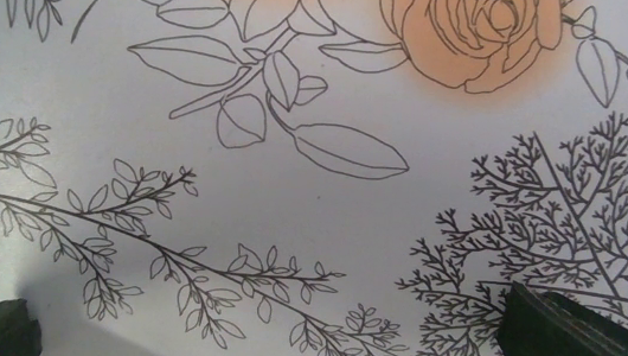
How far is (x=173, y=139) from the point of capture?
84 millimetres

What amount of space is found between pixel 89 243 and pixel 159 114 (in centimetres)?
2.8

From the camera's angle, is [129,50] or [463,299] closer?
[129,50]

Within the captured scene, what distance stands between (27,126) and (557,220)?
3.68 inches

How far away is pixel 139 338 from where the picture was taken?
0.319 feet

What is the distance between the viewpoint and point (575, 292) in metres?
0.100

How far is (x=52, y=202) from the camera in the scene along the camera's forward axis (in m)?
0.087

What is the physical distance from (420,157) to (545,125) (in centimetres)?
2.1

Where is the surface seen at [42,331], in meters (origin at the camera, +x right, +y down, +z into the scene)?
(-0.053, 0.030, 0.095)

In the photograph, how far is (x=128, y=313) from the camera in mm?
95

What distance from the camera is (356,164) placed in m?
0.088

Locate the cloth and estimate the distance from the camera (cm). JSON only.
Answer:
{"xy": [264, 165], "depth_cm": 8.7}

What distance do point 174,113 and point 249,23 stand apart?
1.9 cm

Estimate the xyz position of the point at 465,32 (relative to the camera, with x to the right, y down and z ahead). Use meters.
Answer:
(0.024, -0.023, 0.082)

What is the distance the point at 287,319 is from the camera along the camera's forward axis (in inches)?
3.86

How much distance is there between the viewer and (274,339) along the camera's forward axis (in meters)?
0.099
